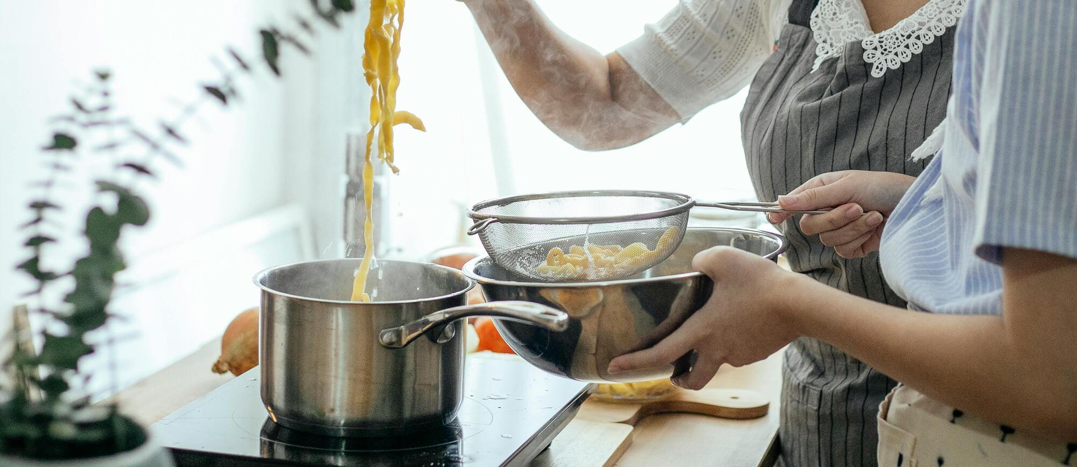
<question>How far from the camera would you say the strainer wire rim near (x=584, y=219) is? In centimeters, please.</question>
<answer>roughly 109 centimeters</answer>
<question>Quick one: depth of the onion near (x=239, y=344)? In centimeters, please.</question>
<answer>roughly 126 centimeters</answer>
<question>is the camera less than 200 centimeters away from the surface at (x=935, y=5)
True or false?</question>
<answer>true</answer>
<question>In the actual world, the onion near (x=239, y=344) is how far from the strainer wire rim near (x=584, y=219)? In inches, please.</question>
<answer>roughly 15 inches</answer>
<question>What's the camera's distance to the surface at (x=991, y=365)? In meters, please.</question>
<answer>roughly 0.82 meters</answer>
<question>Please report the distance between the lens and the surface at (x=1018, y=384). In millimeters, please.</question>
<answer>roughly 820 millimeters</answer>
